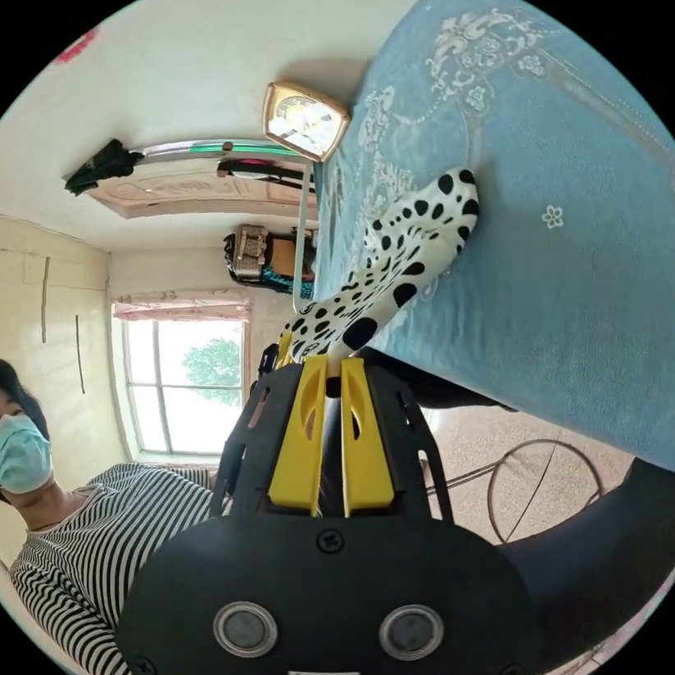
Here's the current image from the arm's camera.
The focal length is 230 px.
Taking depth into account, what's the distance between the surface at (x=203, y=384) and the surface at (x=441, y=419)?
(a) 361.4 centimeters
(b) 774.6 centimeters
a
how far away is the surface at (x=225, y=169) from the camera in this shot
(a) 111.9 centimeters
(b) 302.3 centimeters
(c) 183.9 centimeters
a
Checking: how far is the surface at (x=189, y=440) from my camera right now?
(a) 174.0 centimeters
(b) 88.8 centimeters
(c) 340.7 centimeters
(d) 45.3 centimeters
c
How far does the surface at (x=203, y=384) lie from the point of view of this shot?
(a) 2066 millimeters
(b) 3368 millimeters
b
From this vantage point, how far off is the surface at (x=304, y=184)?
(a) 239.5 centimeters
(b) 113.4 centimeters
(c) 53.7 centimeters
b
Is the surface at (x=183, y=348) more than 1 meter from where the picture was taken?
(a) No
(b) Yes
b
